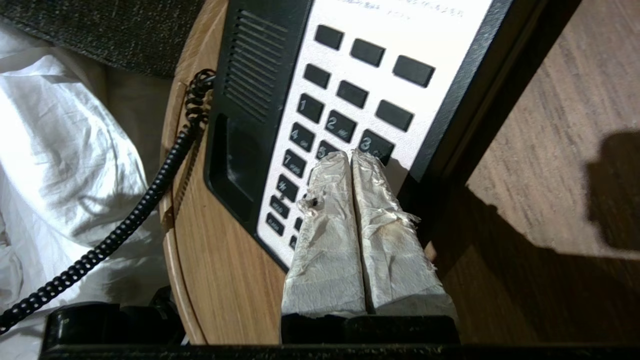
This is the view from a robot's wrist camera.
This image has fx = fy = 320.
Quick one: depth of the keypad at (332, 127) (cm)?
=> approximately 14.5 centimetres
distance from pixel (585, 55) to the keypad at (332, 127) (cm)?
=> approximately 10.2 centimetres
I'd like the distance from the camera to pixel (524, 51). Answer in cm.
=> approximately 13.1 centimetres
